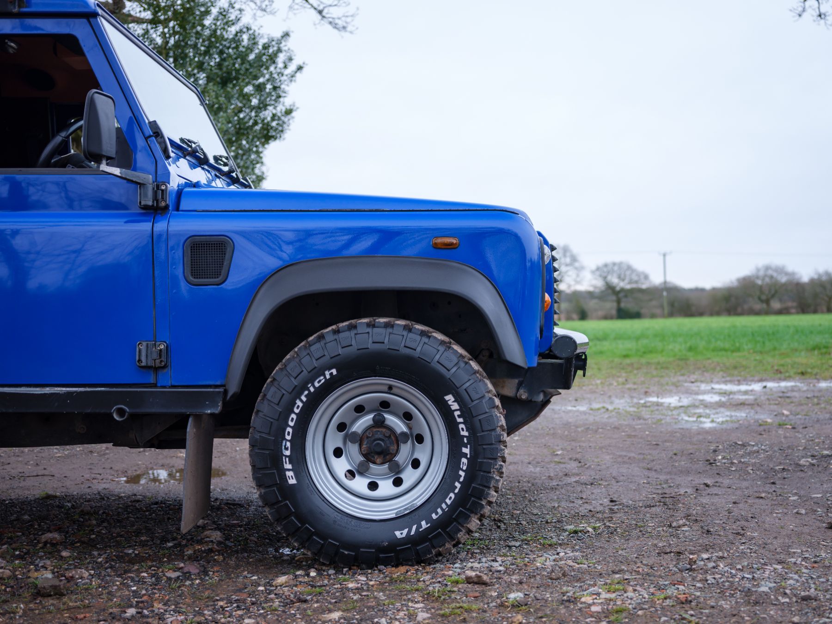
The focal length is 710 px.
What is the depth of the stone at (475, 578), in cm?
306.1
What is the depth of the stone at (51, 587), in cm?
300.6
